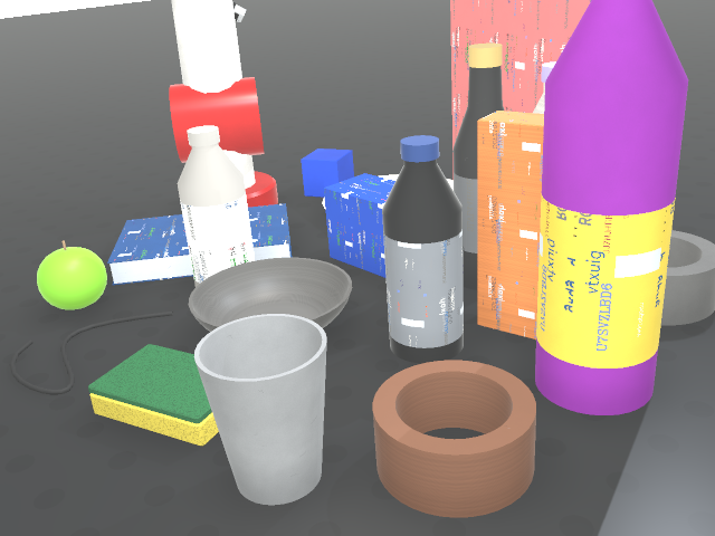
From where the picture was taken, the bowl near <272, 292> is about 74cm away.
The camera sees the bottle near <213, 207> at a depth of 72cm.
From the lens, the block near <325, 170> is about 101cm away.
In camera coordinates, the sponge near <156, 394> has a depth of 56cm.
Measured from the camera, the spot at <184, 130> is 91cm away.
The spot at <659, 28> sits 45cm from the camera.
